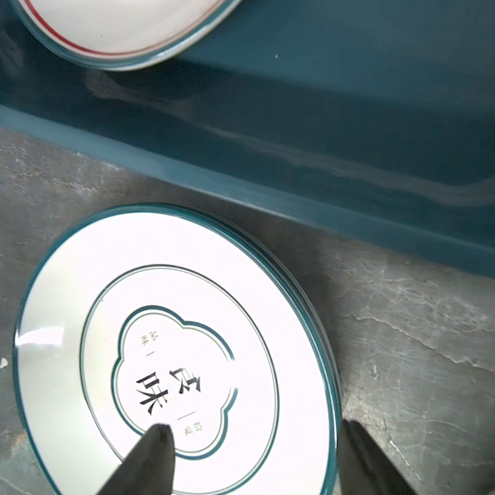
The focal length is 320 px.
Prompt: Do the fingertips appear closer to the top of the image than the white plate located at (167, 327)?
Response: no

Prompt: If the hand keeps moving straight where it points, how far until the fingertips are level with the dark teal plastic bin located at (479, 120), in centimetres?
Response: 9 centimetres

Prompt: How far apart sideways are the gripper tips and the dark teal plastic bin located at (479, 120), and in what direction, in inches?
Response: right by 4 inches

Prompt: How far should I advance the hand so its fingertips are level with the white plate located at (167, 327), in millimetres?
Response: 95 millimetres

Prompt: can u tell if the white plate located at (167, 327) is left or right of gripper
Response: left

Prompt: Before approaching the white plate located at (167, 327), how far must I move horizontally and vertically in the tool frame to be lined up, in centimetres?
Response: left by 5 centimetres, down by 4 centimetres

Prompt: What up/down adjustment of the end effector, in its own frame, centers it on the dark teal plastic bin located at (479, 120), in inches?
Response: up by 3 inches

